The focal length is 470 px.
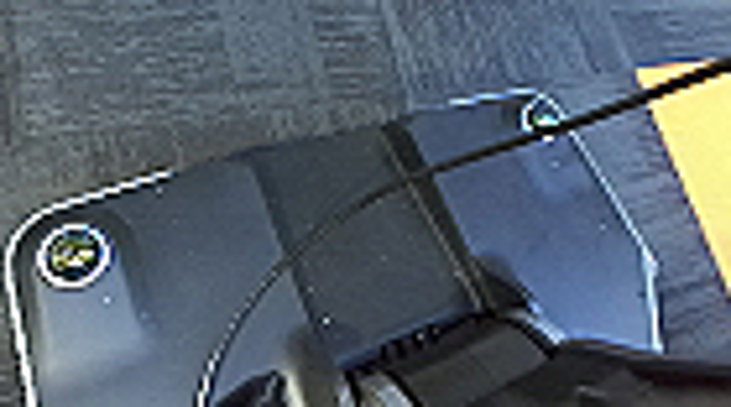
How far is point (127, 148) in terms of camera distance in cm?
69.3

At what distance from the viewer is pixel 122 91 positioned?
2.336 ft

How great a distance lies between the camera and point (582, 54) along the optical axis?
1094 millimetres

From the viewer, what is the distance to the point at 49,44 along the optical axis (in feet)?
2.261

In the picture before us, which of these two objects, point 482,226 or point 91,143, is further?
point 91,143

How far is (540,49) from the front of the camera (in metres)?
1.055

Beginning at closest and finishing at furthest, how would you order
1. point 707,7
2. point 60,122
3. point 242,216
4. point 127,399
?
point 127,399
point 242,216
point 60,122
point 707,7

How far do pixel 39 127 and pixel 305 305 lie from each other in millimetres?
513

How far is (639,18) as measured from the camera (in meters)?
1.192

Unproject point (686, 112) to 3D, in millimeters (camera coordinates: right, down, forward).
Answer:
(767, -219, 1159)

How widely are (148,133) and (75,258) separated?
362mm

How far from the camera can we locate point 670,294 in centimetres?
100.0

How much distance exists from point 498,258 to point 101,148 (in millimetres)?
582

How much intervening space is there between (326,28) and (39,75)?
1.586ft

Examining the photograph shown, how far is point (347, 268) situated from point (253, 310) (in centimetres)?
10.9

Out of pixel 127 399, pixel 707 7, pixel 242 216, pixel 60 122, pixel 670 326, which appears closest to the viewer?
pixel 127 399

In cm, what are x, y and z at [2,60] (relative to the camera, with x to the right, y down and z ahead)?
(-53.8, -21.3, 65.8)

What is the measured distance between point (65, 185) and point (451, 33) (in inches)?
30.21

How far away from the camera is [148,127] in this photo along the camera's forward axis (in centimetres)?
71.2

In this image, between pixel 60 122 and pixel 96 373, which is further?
pixel 60 122

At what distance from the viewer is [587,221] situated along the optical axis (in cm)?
59.6

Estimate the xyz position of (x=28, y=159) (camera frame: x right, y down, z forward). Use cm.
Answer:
(-48.1, -6.3, 63.9)

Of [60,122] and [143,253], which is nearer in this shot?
[143,253]
